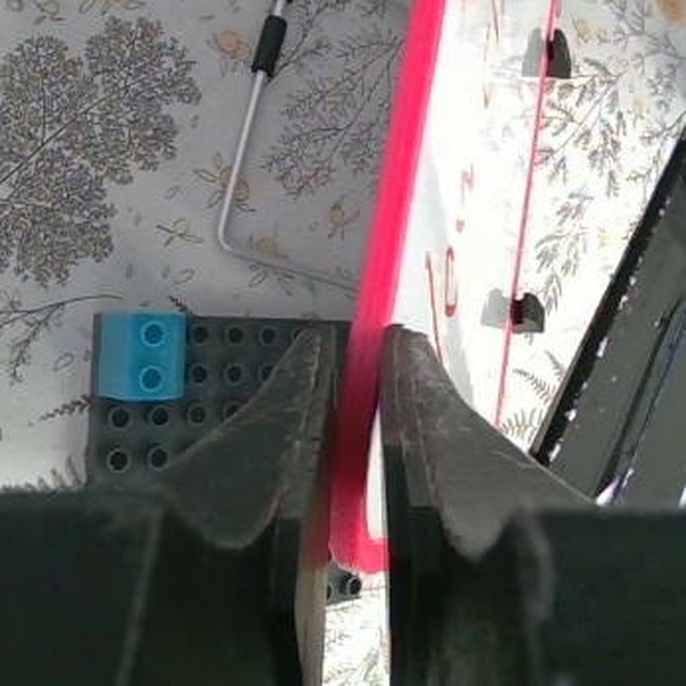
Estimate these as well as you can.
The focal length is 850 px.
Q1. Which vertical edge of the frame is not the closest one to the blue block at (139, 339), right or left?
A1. right

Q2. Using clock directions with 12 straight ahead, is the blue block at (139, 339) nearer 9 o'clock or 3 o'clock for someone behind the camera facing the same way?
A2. 9 o'clock

